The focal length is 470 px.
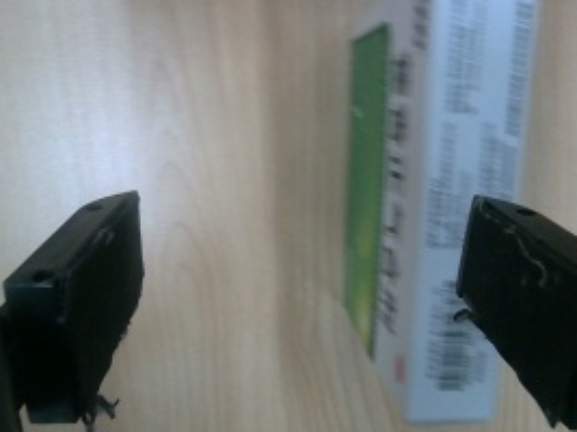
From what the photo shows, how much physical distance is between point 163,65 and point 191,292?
11.1 cm

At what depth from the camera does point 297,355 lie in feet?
0.82

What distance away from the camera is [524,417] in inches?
10.82

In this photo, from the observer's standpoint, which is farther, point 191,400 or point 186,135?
point 191,400

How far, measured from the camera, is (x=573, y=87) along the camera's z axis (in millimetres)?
233

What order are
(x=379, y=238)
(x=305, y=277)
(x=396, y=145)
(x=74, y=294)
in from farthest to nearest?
(x=305, y=277), (x=379, y=238), (x=396, y=145), (x=74, y=294)

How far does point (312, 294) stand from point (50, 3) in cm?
18.5

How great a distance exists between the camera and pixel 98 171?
217 mm

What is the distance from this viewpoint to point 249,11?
0.21 m

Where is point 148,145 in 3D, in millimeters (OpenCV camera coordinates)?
(-67, -33, 217)

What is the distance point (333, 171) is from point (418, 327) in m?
0.10

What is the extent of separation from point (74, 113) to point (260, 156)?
89mm

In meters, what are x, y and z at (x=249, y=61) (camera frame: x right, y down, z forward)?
(-0.018, -0.071, 0.213)

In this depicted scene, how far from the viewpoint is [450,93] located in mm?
131

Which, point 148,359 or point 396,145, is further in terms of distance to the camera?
point 148,359

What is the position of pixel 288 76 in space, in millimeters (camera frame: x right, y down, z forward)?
(0, -65, 217)

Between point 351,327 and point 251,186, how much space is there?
0.09m

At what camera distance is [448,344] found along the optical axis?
15.0cm

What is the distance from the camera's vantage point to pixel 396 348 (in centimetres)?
16.6

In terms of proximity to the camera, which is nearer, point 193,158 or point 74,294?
point 74,294

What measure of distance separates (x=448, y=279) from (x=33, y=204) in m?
0.19

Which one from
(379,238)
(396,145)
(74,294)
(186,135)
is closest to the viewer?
(74,294)

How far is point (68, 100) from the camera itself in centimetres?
20.8
